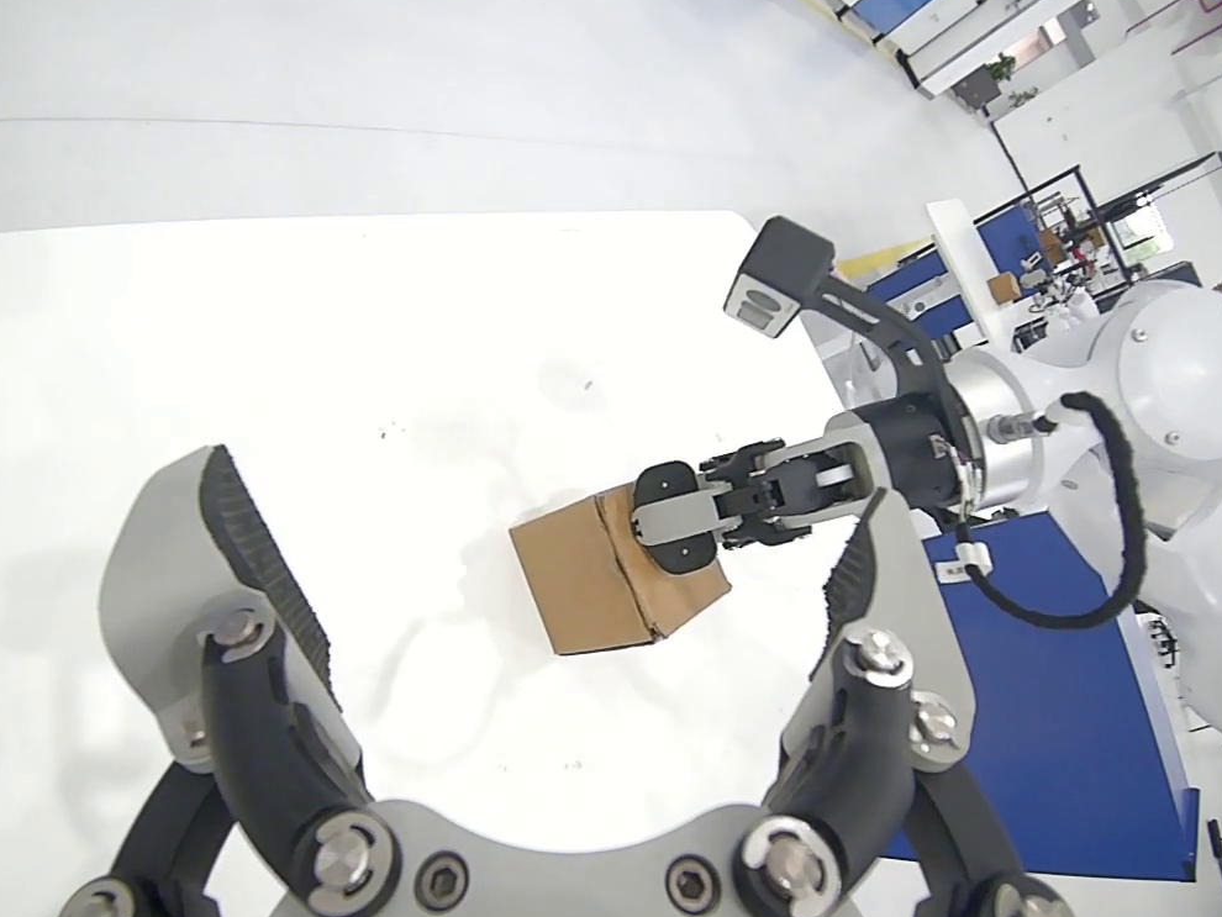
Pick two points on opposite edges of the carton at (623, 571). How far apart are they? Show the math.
Physical size ≈ 8.2 cm
Opposite edges: (593, 494), (651, 643)
Apparent size = √((651 - 593)² + (643 - 494)²) = 160 px
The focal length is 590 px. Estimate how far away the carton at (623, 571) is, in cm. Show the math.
Distance from the camera = focal length · physical size / apparent size = 590 · 8.2 / 160 = 30.2 cm
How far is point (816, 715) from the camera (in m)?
0.083
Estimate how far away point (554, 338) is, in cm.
44.7
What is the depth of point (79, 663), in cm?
21.1
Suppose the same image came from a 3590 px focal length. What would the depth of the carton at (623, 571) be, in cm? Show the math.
Distance from the camera = focal length · physical size / apparent size = 3590 · 8.2 / 160 = 184.0 cm
